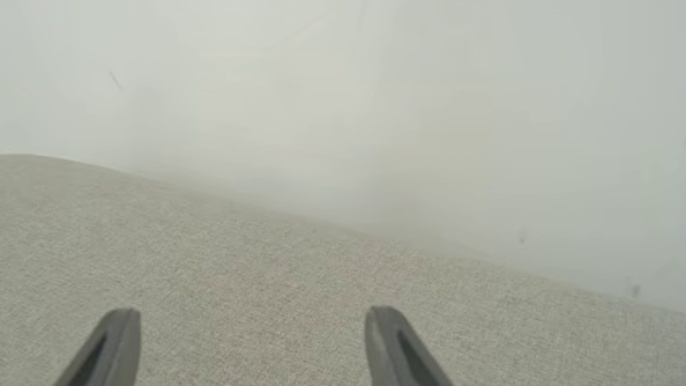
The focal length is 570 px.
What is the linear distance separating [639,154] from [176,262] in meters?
0.316

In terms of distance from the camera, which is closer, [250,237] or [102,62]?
[250,237]

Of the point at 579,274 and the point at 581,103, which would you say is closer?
the point at 581,103

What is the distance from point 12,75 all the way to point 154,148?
242 millimetres

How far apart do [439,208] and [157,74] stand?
0.315 metres

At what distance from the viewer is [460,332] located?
0.278 metres

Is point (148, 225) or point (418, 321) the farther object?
point (148, 225)

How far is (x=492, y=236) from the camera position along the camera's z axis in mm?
490

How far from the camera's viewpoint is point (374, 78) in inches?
18.73

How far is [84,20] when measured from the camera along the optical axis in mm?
596

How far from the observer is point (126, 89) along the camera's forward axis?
24.14 inches

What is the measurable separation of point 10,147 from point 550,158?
71.6cm

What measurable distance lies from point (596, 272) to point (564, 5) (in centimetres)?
20.1

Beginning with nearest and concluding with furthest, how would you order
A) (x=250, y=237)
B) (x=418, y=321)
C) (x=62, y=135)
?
(x=418, y=321) → (x=250, y=237) → (x=62, y=135)

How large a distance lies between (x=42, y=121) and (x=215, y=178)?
0.287m

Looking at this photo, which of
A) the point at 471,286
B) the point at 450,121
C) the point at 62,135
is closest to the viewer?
the point at 471,286

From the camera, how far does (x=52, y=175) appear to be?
459mm

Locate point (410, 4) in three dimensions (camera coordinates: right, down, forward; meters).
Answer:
(0.047, -0.134, 0.436)

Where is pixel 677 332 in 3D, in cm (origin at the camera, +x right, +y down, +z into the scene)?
(16.2, 6.9, 28.9)

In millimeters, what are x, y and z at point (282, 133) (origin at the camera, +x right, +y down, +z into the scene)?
(-58, -55, 542)

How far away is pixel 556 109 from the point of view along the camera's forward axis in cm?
42.3

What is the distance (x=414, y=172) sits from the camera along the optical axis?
49.6 centimetres

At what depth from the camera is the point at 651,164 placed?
0.411 m
